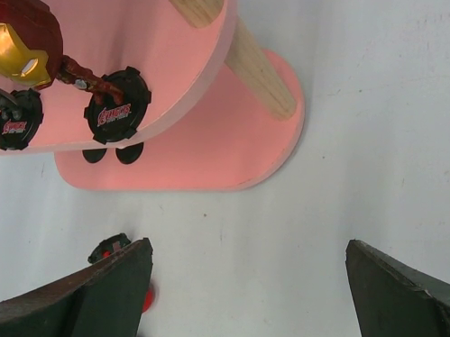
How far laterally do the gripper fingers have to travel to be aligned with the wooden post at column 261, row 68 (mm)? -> To be in line with the wooden post at column 261, row 68, the fingertips should slide 10 mm to the right.
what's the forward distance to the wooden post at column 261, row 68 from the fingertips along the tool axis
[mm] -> Only counting the approach direction, the wooden post at column 261, row 68 is forward of the fingertip plane by 200 mm.
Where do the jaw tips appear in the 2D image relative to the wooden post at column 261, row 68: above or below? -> In the 2D image, the jaw tips are below the wooden post at column 261, row 68.
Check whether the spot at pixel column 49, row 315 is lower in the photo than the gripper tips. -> Yes.
